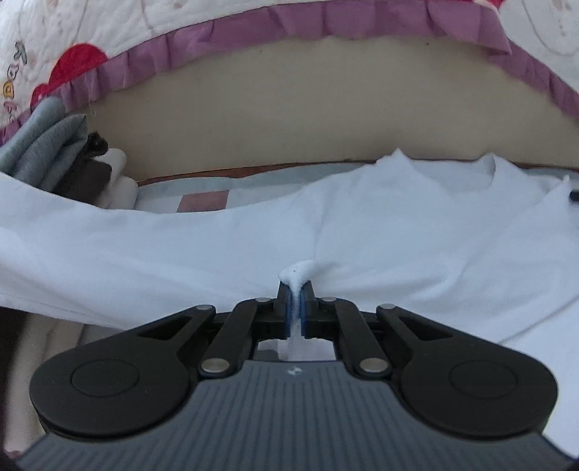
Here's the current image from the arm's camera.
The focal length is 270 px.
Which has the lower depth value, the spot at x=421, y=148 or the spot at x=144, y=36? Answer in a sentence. Comparing how far the spot at x=421, y=148 and the spot at x=144, y=36 are from the camera, the nearer is the spot at x=144, y=36.
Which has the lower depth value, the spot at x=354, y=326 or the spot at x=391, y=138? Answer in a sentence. Comparing how far the spot at x=354, y=326 and the spot at x=391, y=138 are from the camera, the nearer is the spot at x=354, y=326.
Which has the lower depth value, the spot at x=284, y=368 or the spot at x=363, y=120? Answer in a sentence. Comparing how far the spot at x=284, y=368 and the spot at x=363, y=120 are from the camera, the nearer is the spot at x=284, y=368.
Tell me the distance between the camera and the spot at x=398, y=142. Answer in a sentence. From where the picture was taken, the spot at x=398, y=142 is about 34.1 cm away.
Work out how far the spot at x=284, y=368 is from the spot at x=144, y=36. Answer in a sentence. The vector from the spot at x=284, y=368 to the spot at x=144, y=36 has a length of 38.8 cm.
